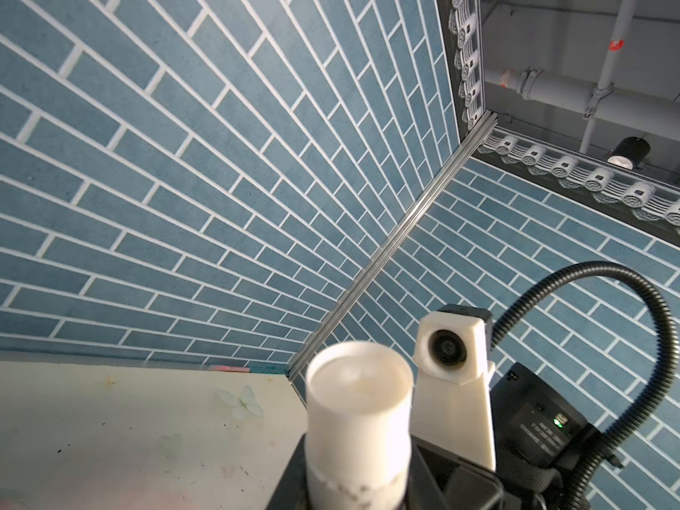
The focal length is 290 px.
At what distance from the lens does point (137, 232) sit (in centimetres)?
45.1

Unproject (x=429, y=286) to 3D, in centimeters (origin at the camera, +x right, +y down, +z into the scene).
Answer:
(24.9, 8.5, 77.5)

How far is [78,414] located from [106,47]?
43.3cm

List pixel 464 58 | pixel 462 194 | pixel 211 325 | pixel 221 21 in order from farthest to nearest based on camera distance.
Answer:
pixel 462 194 → pixel 464 58 → pixel 211 325 → pixel 221 21

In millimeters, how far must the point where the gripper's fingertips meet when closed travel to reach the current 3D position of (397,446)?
40

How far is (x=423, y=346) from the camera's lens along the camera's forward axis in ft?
0.53

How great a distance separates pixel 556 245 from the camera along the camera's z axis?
2.149 feet

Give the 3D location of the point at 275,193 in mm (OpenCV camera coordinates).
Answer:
(-120, -106, 557)

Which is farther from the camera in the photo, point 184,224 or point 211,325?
point 211,325

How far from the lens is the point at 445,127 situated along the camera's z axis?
0.76 meters

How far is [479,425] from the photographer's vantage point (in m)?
0.14

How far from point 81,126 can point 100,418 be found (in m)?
0.36

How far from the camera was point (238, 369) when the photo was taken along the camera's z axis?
2.376ft

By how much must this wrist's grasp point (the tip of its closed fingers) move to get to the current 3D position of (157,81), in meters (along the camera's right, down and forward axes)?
(-0.227, -0.257, 0.293)

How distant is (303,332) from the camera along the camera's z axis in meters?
0.86

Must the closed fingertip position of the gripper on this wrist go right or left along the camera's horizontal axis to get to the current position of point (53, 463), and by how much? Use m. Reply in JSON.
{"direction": "left", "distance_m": 0.341}

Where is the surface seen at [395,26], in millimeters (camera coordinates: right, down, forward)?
(101, -375, 533)

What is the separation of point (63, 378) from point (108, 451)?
129 mm

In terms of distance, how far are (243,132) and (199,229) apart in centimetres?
16.9

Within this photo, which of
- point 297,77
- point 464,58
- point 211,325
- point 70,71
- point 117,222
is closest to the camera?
point 70,71

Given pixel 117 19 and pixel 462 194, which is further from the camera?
pixel 462 194

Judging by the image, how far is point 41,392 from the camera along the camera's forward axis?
1.281ft

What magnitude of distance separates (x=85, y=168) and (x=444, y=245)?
0.74 meters

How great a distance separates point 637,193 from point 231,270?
890mm

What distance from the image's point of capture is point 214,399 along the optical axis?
57.7 centimetres

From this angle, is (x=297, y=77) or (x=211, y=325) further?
(x=211, y=325)

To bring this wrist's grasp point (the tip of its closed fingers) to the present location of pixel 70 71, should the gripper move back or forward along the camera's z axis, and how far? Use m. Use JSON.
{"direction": "forward", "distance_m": 0.248}
